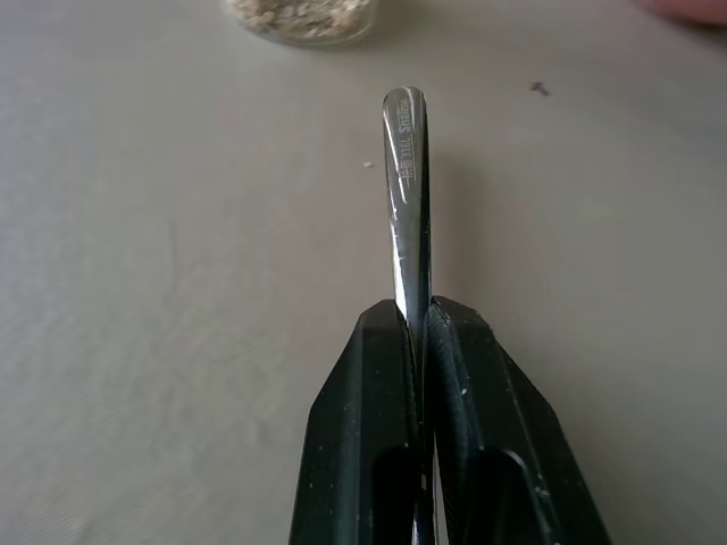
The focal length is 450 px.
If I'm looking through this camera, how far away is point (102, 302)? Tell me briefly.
Estimated at 10.4 centimeters.

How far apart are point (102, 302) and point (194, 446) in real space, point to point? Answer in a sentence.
It comes to 4.2 centimeters.

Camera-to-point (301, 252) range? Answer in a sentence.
It's about 11.7 centimeters away.

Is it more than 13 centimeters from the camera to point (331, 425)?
no

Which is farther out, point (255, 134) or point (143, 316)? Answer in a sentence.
The more distant is point (255, 134).

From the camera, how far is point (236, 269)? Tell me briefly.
Maybe 11.3 centimeters.

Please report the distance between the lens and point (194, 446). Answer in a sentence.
That's 9.0 centimeters.

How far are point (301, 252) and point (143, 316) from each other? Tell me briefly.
Estimated: 4.1 centimeters.

